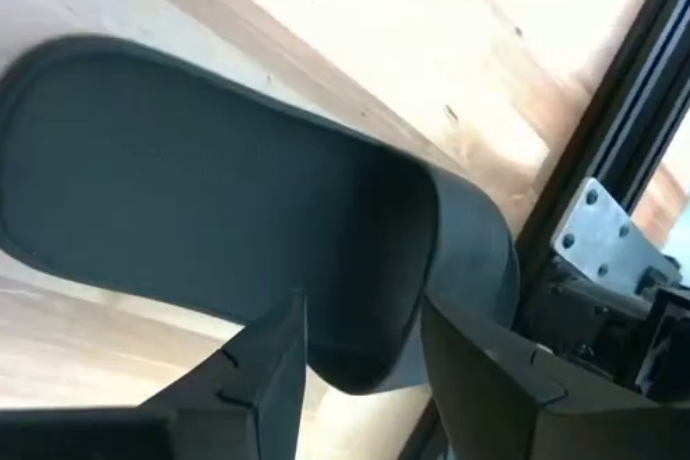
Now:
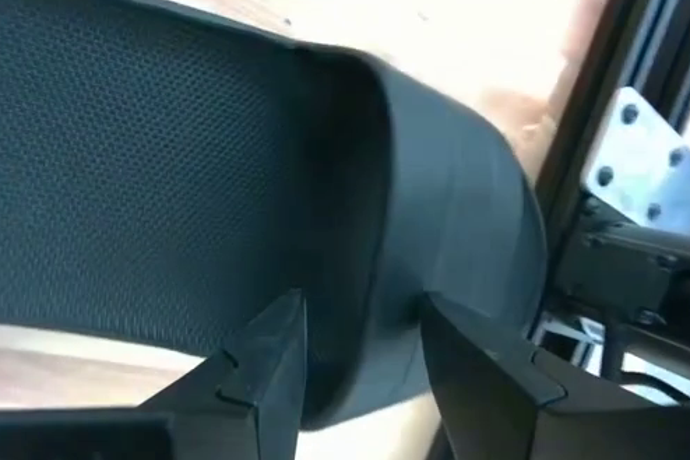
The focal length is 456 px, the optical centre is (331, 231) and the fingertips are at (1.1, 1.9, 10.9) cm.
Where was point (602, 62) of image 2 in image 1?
[576, 157]
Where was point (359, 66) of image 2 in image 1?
[415, 163]
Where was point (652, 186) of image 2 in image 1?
[604, 251]
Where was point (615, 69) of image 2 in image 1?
[585, 162]
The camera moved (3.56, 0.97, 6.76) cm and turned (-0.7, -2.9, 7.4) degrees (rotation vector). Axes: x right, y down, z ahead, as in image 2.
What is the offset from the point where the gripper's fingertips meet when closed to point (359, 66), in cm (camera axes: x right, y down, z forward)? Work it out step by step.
Match in image 1: (415, 163)
Lens distortion: small
Without the rotation = (415, 163) rotated by (0.7, 2.9, -7.4) degrees = (429, 145)
Shift in y = 145 - 66 = 79 px
Pixels from centre = 145 - 231 = -86 px
Depth = (focal length · move down - pixels from centre · move ahead) / shift = (456 · 0.97 - (-86) · 6.76) / 79 = (442.32 - (-581.36)) / 79 = 1023.68 / 79 = 13.0 cm
Right of the camera = (x - centre x) · depth / focal length = (359 - 331) · 13.0 / 456 = 0.8 cm
Down from the camera = (y - centre y) · depth / focal length = (66 - 231) · 13.0 / 456 = -4.7 cm
From the fingertips = (right, down, depth) - fingertips = (0.8, -4.7, 13.0) - (1.1, 1.9, 10.9) = (-0.3, -6.6, 2.1) cm
Would the fingertips close on that exact spot? no
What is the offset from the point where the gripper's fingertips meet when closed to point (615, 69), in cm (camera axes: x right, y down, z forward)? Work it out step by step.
Match in image 1: (585, 162)
Lens distortion: small
Without the rotation = (585, 162) rotated by (0.7, 2.9, -7.4) degrees = (605, 119)
Shift in y = 119 - 69 = 50 px
Pixels from centre = 119 - 231 = -112 px
Depth = (focal length · move down - pixels from centre · move ahead) / shift = (456 · 0.97 - (-112) · 6.76) / 50 = (442.32 - (-757.12)) / 50 = 1199.44 / 50 = 24.0 cm
Right of the camera ≈ 15.2 cm
Down from the camera ≈ -8.7 cm
From the fingertips = (right, down, depth) - fingertips = (15.2, -8.7, 24.0) - (1.1, 1.9, 10.9) = (14.1, -10.6, 13.1) cm
Would the fingertips close on that exact spot? no
